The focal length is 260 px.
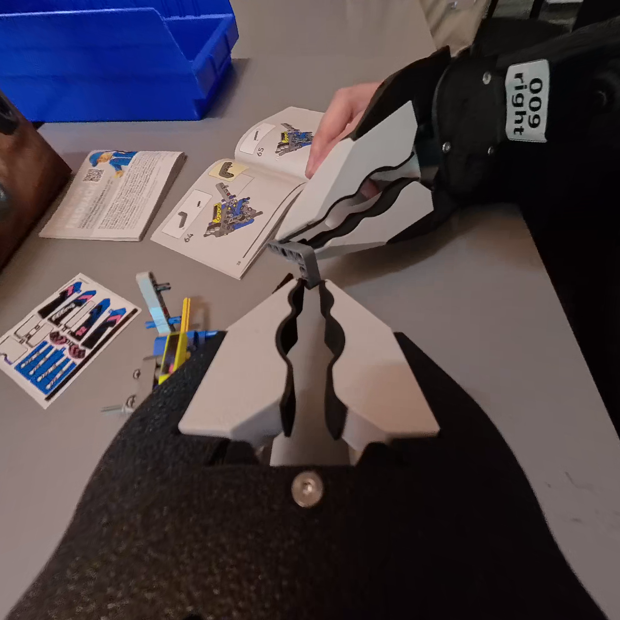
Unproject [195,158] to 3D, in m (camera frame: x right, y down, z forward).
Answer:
(-0.133, -0.176, 0.302)

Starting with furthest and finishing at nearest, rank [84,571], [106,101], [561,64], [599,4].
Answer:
[599,4] → [106,101] → [561,64] → [84,571]

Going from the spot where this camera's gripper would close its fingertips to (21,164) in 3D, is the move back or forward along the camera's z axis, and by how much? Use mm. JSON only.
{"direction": "forward", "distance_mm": 91}

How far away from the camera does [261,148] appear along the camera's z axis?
28.2 centimetres

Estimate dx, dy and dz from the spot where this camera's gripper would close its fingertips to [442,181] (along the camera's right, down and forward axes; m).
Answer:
(0.085, -0.068, 0.014)

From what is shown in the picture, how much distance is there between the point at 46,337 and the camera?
19.7 centimetres

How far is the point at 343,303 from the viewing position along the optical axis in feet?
0.368

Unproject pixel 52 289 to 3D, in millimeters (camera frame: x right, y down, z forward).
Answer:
(-217, -18, 219)

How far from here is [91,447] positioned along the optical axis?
158 millimetres

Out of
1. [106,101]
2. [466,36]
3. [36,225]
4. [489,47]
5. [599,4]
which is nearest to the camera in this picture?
[489,47]

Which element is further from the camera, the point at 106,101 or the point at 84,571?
the point at 106,101

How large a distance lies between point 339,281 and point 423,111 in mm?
116

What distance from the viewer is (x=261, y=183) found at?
0.834 ft

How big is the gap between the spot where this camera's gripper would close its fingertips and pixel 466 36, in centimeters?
117.9

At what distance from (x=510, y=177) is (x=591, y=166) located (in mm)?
48

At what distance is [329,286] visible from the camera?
0.406ft

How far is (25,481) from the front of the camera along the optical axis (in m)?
0.151

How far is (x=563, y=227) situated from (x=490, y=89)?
5.58 inches

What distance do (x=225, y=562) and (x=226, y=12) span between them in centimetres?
60.3

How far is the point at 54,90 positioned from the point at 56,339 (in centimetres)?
34.7

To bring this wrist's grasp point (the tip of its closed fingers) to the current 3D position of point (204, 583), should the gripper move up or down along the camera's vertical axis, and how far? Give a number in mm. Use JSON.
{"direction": "down", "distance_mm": 56}

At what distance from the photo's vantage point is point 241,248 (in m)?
0.224

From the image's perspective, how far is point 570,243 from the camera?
0.214 metres

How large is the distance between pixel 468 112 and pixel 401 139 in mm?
47

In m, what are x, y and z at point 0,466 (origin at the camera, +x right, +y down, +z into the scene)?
(-0.184, 0.093, 0.155)

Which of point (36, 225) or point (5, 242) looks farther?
point (36, 225)

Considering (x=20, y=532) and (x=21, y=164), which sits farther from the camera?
(x=21, y=164)
